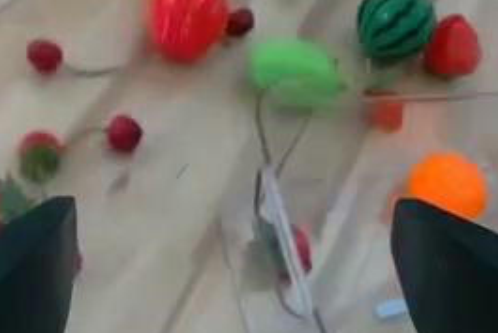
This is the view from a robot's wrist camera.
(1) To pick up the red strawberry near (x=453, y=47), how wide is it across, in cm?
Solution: ~4.2 cm
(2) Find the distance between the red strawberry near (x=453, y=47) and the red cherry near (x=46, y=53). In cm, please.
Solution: ~32.0 cm
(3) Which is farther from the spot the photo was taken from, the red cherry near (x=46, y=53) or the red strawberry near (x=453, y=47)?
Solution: the red strawberry
